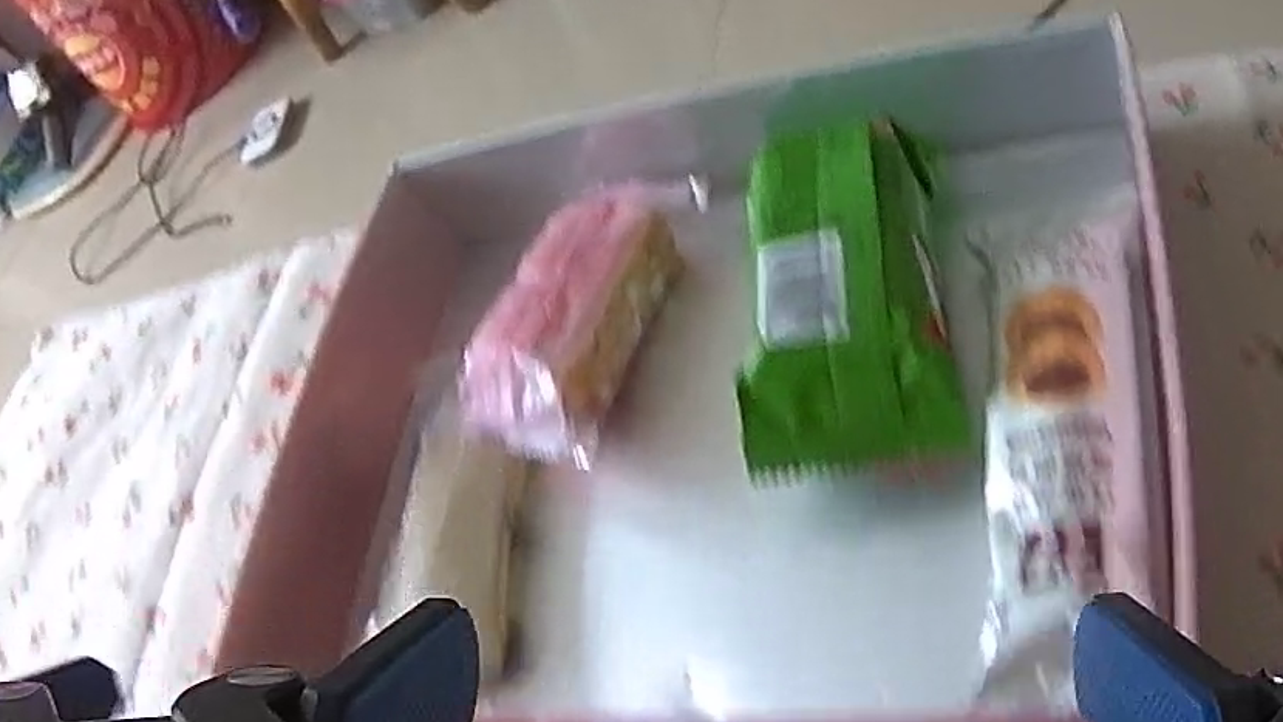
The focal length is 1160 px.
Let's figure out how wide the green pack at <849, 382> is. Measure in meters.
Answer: 0.05 m.
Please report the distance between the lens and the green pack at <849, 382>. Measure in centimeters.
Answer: 27 cm.
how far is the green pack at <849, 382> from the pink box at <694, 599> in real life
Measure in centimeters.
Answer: 7 cm.
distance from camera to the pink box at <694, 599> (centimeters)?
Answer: 30 cm.
